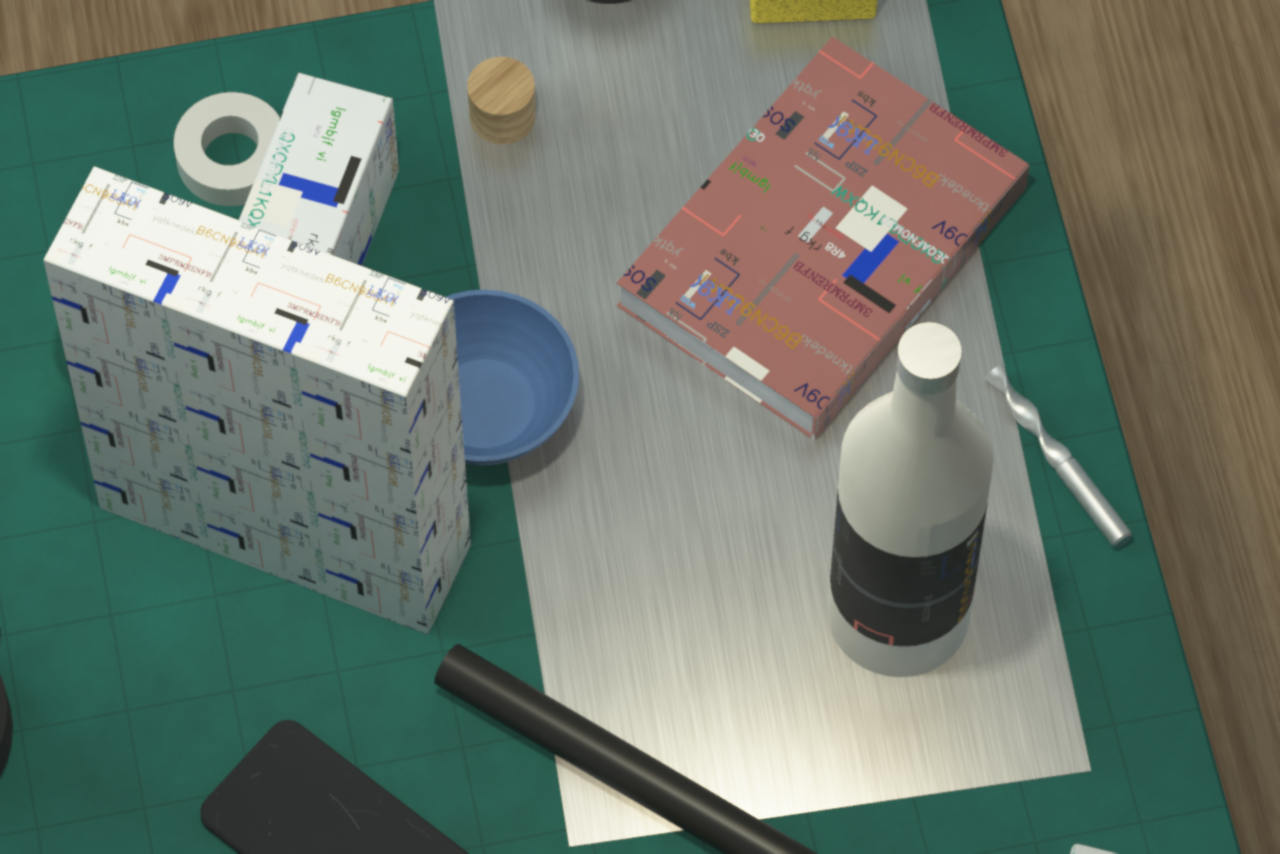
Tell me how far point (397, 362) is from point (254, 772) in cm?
30.2

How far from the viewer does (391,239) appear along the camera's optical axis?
8.757 ft

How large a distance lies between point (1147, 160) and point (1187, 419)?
0.743ft

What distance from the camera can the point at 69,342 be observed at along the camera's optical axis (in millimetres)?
2419

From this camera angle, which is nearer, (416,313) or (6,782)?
(416,313)

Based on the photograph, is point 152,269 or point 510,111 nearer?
point 152,269

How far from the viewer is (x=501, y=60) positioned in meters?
2.682

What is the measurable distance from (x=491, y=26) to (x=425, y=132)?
78 mm

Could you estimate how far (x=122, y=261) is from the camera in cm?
234.4

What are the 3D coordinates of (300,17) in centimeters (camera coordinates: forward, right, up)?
(381.2, -26.8, 32.3)

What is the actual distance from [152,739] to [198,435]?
18.2cm

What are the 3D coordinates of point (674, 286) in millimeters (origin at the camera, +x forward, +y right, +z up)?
(2625, 19, 76)

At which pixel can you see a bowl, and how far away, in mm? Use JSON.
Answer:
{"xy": [510, 374], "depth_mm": 2626}

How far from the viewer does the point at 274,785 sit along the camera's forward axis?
251.4cm

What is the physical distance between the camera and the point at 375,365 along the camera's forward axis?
7.607 ft

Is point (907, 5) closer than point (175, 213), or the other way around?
point (175, 213)

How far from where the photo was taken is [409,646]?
100.74 inches

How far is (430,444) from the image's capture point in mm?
2401
